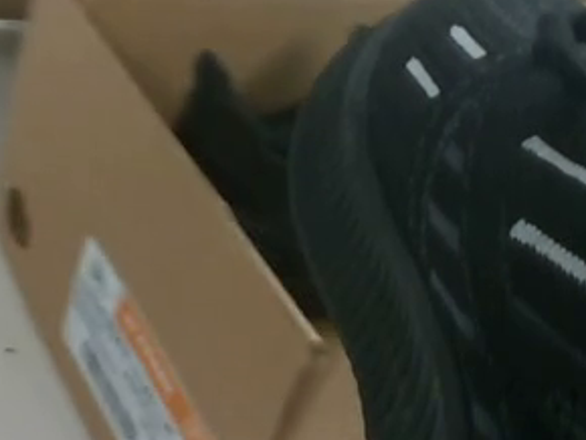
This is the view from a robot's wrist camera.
Input: From the viewpoint of this shot, is the open box at (132,301) under 9 inches away?
Output: no
Input: From the viewpoint of this shot, is the surface at (164,182) under 30 inches away?
Output: yes
Input: From the viewpoint of this shot, is the surface at (441,156) under 21 inches away?
Output: yes
Input: From the viewpoint of this shot, is the label at (140,382) under 10 inches away?
Output: no
Input: From the viewpoint of this shot, is the surface at (170,208) under 20 inches away?
Output: yes
Input: From the viewpoint of this shot, is the surface at (91,402) under 10 inches away?
Output: no
